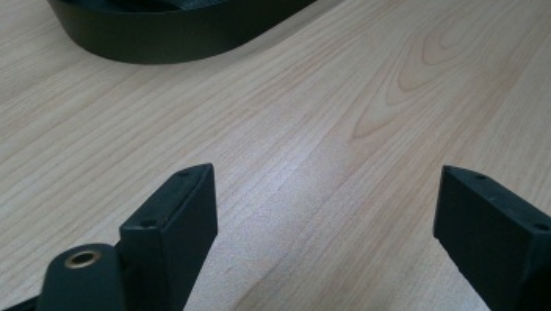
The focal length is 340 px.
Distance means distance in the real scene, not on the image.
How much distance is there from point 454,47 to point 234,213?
171 millimetres

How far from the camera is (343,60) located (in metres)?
0.201

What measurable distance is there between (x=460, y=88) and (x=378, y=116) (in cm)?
5.5

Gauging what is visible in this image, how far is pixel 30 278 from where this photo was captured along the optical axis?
12.6 cm

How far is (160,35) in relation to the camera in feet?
0.612

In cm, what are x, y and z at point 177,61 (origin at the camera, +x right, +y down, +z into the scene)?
(-5.6, -5.4, 20.1)

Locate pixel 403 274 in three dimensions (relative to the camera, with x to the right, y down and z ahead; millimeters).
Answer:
(48, 44, 123)

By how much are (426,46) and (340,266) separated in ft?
0.506

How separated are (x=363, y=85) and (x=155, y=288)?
6.06 inches

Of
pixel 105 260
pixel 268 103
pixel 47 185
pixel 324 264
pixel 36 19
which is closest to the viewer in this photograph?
pixel 105 260

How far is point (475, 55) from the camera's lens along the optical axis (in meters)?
0.202

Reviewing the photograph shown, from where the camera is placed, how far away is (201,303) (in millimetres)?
119

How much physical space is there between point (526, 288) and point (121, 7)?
25.8 centimetres

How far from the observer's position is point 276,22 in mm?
221

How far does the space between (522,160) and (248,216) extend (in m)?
0.130

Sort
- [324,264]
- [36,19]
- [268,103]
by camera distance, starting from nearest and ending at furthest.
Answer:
1. [324,264]
2. [268,103]
3. [36,19]

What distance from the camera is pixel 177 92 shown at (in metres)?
0.186

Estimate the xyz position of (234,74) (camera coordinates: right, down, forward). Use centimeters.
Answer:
(-2.3, -4.6, 19.5)

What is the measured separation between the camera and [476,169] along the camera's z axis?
151 mm

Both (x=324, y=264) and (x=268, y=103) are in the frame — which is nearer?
(x=324, y=264)

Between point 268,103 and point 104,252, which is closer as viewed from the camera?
point 104,252

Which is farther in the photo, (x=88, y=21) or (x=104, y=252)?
(x=88, y=21)

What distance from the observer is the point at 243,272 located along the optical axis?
125mm
